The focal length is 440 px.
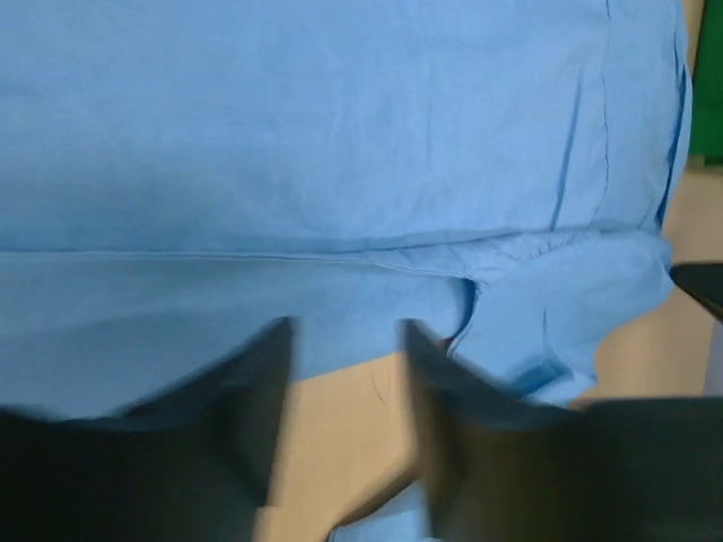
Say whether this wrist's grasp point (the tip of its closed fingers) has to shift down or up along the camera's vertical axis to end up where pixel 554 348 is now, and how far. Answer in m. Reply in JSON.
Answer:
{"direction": "down", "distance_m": 0.040}

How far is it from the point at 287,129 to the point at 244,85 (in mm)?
24

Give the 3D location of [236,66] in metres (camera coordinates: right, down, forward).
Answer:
(-0.051, -0.084, 0.173)

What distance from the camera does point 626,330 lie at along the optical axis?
438mm

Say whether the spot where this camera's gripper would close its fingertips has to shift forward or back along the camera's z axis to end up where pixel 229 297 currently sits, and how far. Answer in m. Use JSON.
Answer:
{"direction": "forward", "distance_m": 0.039}

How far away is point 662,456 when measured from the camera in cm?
3.1

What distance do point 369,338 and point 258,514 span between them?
0.152 metres

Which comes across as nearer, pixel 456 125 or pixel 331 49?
pixel 331 49

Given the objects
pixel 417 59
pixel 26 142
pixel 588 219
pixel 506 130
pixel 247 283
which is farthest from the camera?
pixel 588 219

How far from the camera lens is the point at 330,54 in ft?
0.648

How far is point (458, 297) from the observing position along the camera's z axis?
272mm

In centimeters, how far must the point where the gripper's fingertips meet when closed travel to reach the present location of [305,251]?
6.6

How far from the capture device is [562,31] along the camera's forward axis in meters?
0.296

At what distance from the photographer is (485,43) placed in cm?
25.3

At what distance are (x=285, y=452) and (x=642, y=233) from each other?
0.344 m

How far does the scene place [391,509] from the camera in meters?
0.269

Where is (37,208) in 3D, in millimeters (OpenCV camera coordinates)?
(-104, -22, 139)

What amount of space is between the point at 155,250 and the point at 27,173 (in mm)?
45

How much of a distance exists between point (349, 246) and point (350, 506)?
0.155 meters

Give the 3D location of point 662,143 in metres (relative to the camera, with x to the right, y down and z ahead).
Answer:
(0.264, -0.118, 0.387)

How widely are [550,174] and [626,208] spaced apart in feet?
0.365

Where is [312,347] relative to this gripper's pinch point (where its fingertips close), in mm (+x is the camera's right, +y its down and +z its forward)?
(-20, 18, 70)

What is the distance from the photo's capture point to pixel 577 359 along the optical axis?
0.367 metres

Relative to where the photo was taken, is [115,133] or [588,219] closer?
[115,133]

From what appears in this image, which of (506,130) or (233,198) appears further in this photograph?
(506,130)

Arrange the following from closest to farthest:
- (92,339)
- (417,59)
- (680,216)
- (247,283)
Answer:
(92,339)
(247,283)
(417,59)
(680,216)

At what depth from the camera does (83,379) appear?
0.532 feet
